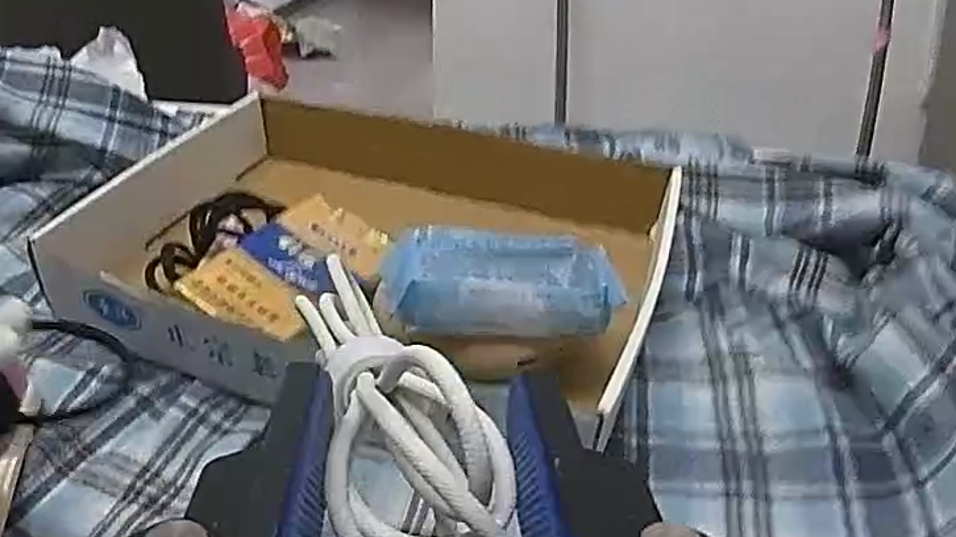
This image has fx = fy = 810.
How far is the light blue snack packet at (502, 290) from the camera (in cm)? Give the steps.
True span ~ 3.7 cm
Edge pixels: (499, 338), (507, 234)
Apparent span = sqrt((507 - 499)**2 + (338 - 234)**2) = 104 px
Depth = focal length * true span / apparent span = 810 * 3.7 / 104 = 28.8 cm
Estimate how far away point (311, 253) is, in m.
0.339
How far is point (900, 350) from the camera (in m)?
0.264
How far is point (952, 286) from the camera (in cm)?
26.2
